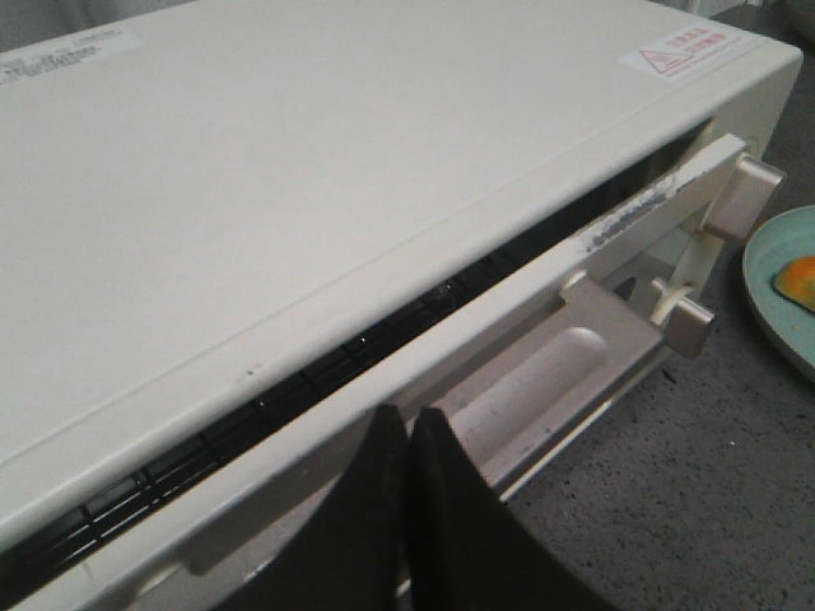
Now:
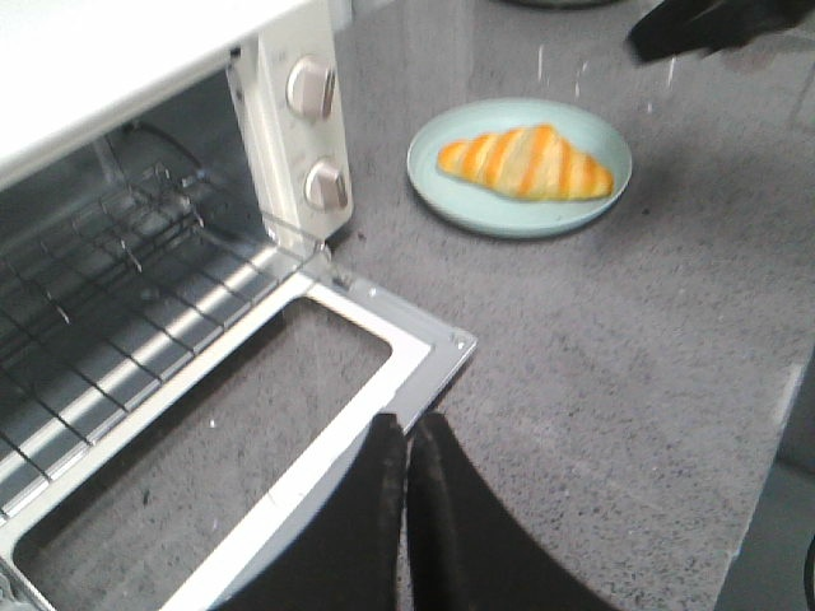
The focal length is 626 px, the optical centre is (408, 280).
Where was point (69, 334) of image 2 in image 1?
hidden
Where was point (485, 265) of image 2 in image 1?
out of view
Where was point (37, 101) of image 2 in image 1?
[377, 191]
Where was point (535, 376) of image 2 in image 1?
out of view
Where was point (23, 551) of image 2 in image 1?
out of view
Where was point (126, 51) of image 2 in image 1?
[508, 111]
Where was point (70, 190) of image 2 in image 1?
hidden
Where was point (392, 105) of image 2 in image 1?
hidden
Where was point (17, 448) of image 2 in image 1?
out of view
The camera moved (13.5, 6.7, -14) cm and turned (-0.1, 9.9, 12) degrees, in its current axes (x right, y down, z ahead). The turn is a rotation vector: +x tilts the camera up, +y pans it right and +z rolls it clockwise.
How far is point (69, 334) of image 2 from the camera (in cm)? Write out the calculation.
Match in image 1: hidden, so can't triangulate
Estimated depth: about 42.5 cm
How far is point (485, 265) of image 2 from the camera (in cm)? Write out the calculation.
Match in image 1: out of view, so can't triangulate
Estimated depth: about 50.7 cm
